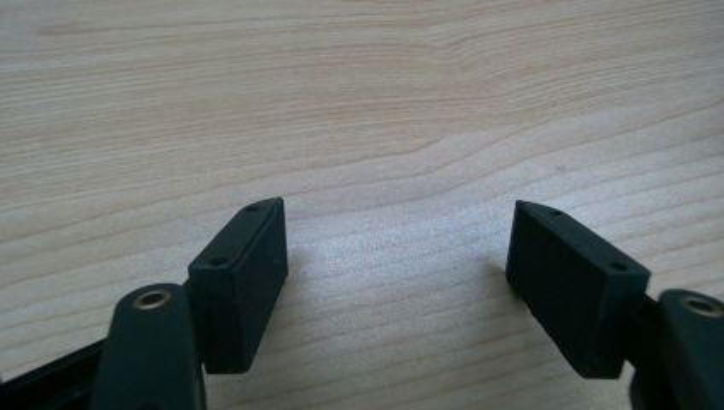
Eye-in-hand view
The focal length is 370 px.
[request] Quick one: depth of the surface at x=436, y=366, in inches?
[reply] It's roughly 3.8 inches from the lens.
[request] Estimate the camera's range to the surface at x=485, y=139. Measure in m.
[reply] 0.133 metres from the camera.
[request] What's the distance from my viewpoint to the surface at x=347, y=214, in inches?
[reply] 4.7 inches or so.
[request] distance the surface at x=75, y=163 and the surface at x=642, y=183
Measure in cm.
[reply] Around 19.4 centimetres.
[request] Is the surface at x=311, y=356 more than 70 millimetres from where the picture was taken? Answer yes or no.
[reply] yes
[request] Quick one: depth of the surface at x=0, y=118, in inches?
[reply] Estimated at 5.4 inches.
